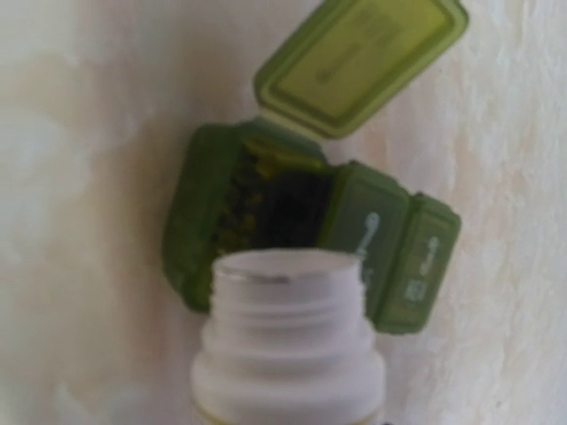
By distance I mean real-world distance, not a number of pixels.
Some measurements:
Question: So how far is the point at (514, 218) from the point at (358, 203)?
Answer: 15.6 cm

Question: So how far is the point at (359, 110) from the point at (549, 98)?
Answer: 19.0 cm

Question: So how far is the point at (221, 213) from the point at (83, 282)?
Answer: 3.5 cm

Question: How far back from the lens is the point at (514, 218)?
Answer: 22.1 cm

